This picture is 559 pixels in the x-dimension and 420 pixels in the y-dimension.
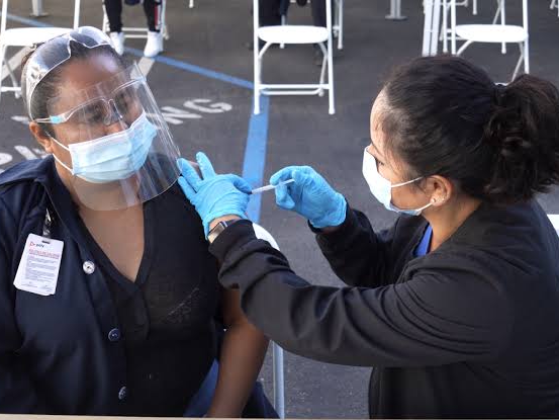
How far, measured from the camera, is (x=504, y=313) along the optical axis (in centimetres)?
138

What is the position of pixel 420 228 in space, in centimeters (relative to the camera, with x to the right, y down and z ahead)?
(36, 5, 189)

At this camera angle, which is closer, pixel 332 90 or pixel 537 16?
pixel 332 90

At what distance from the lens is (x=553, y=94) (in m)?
1.42

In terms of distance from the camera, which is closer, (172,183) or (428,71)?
(428,71)

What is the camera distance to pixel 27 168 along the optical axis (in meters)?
1.69

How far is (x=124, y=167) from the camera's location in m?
1.66

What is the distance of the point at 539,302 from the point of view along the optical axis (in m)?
1.42

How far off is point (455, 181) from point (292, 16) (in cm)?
800

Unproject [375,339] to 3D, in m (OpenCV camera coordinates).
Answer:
(0.19, 0.25, 1.42)

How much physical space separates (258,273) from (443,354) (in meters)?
0.40

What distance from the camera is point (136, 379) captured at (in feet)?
5.72

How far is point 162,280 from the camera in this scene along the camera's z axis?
1.71m

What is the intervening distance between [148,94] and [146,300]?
1.59ft

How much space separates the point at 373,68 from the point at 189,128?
94.1 inches

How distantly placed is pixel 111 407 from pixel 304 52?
20.2 ft

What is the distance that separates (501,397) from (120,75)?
108 cm

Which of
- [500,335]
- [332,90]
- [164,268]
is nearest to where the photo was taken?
[500,335]

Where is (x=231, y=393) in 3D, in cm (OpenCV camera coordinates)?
(-12, 47, 186)

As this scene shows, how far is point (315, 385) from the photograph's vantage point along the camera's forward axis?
284 cm

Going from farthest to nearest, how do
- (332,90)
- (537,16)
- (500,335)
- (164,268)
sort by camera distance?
(537,16)
(332,90)
(164,268)
(500,335)

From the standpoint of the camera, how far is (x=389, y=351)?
1418mm

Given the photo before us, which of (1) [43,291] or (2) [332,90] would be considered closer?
(1) [43,291]
